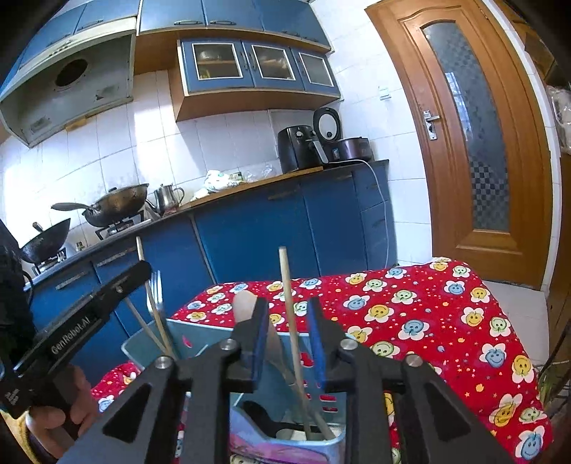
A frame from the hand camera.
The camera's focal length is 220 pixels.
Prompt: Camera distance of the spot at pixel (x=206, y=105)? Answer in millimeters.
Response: Around 936 mm.

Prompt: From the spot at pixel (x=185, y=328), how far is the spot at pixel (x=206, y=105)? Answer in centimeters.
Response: Estimated: 118.0 cm.

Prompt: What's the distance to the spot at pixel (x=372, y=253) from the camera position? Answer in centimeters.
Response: It's 128.0 cm away.

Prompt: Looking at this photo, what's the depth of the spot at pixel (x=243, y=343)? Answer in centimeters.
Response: The depth is 7.9 cm.

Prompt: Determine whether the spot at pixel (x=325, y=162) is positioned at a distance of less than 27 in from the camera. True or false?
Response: false

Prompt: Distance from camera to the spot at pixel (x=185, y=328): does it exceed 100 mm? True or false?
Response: true

